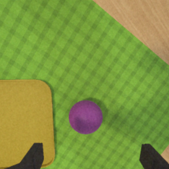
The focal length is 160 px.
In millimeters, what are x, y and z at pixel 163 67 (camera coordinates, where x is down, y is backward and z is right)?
(-27, -298, 144)

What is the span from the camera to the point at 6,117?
0.857 feet

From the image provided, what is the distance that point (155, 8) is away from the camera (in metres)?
0.29

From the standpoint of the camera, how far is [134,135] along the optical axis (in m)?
0.29

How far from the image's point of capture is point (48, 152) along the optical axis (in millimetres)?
271

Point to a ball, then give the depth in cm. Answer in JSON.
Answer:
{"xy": [85, 117], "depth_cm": 22.5}

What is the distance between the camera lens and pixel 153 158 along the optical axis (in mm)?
109

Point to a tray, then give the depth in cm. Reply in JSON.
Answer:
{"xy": [8, 120], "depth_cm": 26.2}

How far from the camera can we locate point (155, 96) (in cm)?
29.8

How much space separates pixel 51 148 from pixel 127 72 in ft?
0.65

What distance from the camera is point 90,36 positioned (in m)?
0.28

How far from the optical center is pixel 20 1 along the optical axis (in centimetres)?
26.5

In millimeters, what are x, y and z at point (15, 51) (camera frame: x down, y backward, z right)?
(-48, -265, -111)
